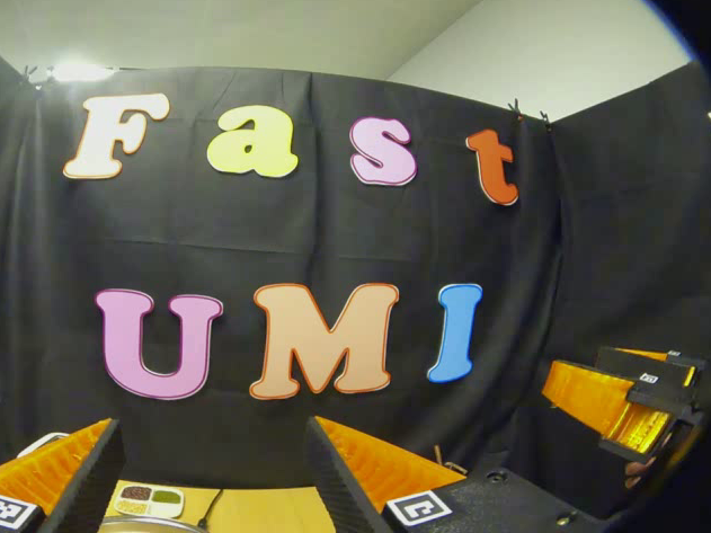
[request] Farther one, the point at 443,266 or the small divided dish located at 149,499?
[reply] The point at 443,266
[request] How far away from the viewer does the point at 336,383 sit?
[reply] Approximately 801 millimetres
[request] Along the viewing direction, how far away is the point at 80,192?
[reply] Approximately 671 millimetres
